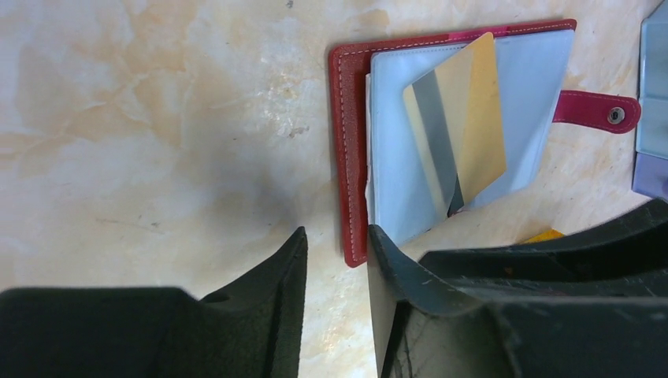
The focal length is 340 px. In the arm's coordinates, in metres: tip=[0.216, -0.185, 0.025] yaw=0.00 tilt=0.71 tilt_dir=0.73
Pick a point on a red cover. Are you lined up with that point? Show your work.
Red cover: at (583, 108)
Where the gripper would land if it went straight down: (324, 220)
Gap right in the picture ~ 0.168 m
Gap up in the picture ~ 0.040 m
Picture right, in the arm's axes = (cos(yaw), sin(yaw)) = (cos(0.00), sin(0.00)) = (1.000, 0.000)
Picture up, in the arm's axes = (-sin(yaw), cos(yaw)) = (0.000, 1.000)
Move = gap right * picture right + gap up * picture up = 0.168 * (1.000, 0.000) + 0.040 * (0.000, 1.000) = (0.168, 0.040) m
New position = tip + move = (0.216, -0.185) + (0.168, 0.040) = (0.384, -0.145) m
Length of the move = sqrt(0.168**2 + 0.040**2) = 0.173 m
Lined up (within 0.02 m)? 0.173 >= 0.02, so no
